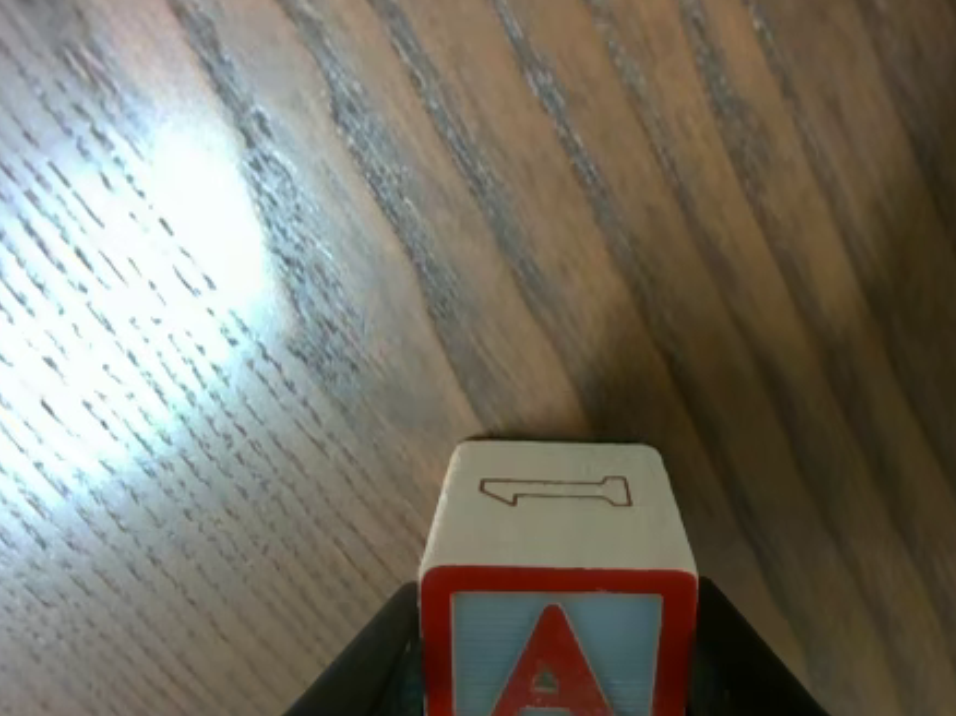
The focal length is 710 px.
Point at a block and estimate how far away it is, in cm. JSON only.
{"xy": [555, 575], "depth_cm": 7.6}
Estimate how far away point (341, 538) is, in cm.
10.8
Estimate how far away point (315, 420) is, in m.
0.101
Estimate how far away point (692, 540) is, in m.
0.109
